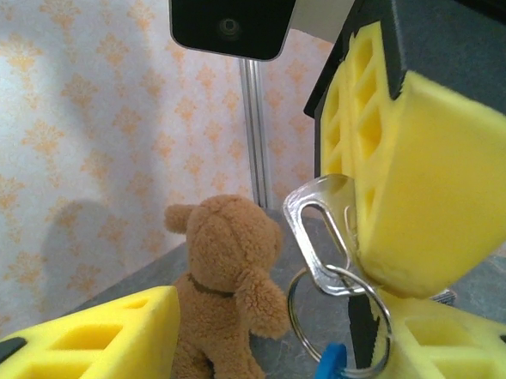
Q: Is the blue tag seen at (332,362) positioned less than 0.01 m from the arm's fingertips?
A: No
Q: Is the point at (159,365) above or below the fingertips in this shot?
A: Below
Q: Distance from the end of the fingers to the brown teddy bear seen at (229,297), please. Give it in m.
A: Approx. 0.309 m
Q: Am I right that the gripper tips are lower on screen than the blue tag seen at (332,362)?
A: No
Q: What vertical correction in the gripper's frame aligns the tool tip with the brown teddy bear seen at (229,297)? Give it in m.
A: 0.220 m down
